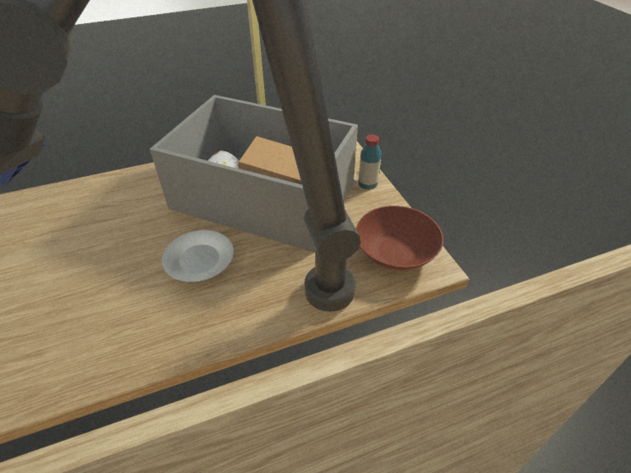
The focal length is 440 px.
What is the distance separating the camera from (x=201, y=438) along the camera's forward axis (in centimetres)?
30.7

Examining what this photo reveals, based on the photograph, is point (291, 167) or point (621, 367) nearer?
point (291, 167)

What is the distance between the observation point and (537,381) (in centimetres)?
52.3

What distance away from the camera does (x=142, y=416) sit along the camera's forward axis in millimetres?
294

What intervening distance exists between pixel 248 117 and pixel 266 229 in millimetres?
319

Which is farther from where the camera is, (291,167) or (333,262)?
(291,167)

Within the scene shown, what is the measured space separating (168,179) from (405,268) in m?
0.55

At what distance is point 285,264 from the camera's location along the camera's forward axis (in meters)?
0.94

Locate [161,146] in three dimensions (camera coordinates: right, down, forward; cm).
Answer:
(-33.4, -19.7, 96.3)

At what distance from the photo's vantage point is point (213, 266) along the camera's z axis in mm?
928

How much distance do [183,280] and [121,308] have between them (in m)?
0.13

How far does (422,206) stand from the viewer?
2.45 meters

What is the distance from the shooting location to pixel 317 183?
64.7cm

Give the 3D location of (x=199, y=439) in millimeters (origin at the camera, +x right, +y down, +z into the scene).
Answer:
(-80, 140, 307)

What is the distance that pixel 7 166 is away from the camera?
0.48m

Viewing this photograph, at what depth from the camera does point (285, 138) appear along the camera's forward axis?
110.8cm

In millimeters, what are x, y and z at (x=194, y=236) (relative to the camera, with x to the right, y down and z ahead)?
(-267, 0, 979)

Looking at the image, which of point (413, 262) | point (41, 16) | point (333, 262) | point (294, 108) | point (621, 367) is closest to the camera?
point (41, 16)

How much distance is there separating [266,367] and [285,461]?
1412 millimetres

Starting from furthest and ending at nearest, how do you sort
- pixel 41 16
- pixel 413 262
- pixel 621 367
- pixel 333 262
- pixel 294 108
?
pixel 621 367 > pixel 413 262 > pixel 333 262 > pixel 294 108 > pixel 41 16

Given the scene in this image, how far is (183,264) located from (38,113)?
517mm

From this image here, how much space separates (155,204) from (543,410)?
902mm
